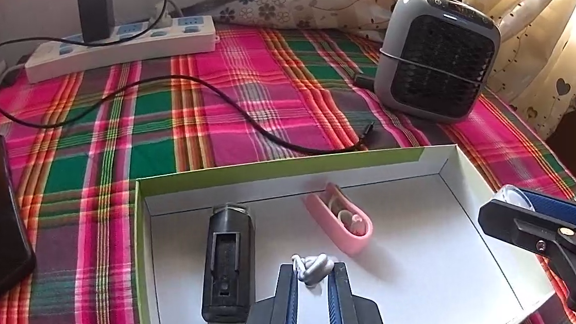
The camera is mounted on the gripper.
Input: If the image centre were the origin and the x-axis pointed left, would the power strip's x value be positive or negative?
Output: positive
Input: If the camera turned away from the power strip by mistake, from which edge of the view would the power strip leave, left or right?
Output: left
